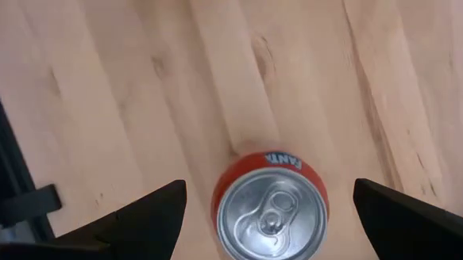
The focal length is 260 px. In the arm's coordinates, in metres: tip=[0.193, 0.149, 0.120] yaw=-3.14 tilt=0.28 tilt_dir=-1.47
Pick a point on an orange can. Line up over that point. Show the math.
Orange can: at (271, 216)
Spot straight below the gripper: (273, 183)
Error right in the picture ≈ -0.001 m
Error up in the picture ≈ -0.015 m
Picture right, in the arm's axes = (cos(yaw), sin(yaw)) = (cos(-3.14), sin(-3.14)) = (-1.000, -0.002)
Picture up, in the arm's axes = (-sin(yaw), cos(yaw)) = (0.002, -1.000)
Move = error right * picture right + error up * picture up = -0.001 * (-1.000, -0.002) + (-0.015) * (0.002, -1.000) = (0.001, 0.015) m
New position = tip + move = (0.193, 0.149) + (0.001, 0.015) = (0.194, 0.164) m
Distance to move = sqrt(0.001^2 + 0.015^2) = 0.015 m
Lined up before the move (within 0.02 m)? 0.015 < 0.02, so yes
